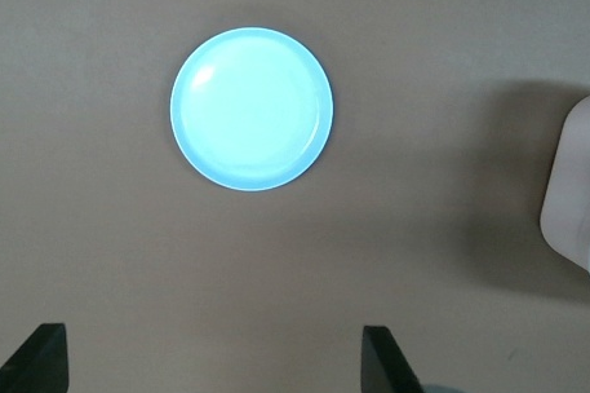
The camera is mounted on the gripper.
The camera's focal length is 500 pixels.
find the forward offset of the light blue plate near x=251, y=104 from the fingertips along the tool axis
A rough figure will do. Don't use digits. four hundred thirty-three millimetres
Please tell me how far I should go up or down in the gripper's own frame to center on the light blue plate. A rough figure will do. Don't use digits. ninety-five millimetres up
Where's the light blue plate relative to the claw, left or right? right
